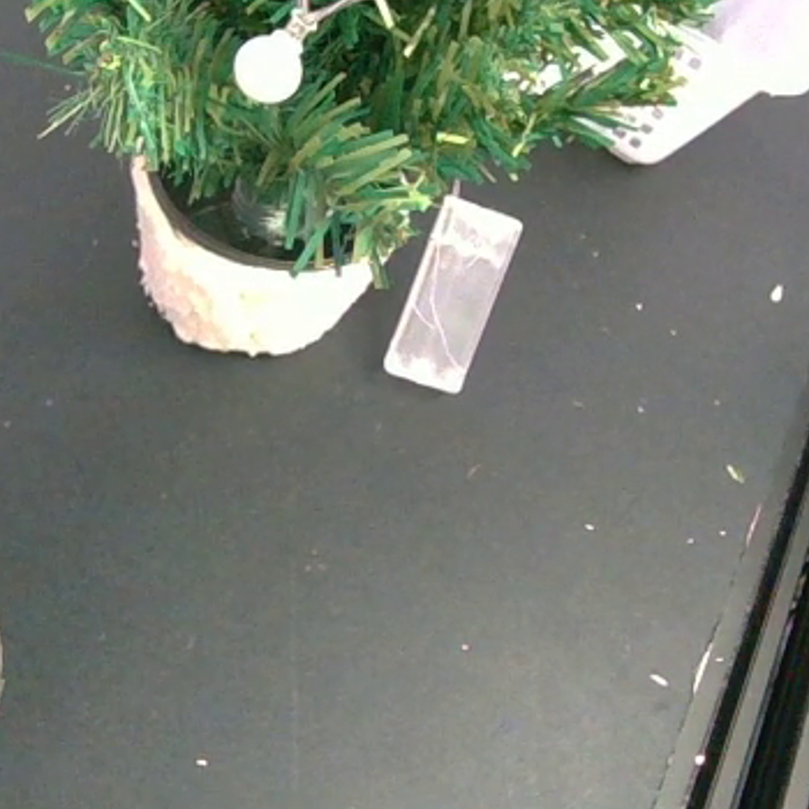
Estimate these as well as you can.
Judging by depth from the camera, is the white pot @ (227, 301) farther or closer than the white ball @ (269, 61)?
Farther

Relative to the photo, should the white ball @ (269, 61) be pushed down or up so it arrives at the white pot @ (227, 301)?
Down

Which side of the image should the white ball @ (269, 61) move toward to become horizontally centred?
Right

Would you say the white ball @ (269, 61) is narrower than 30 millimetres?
Yes

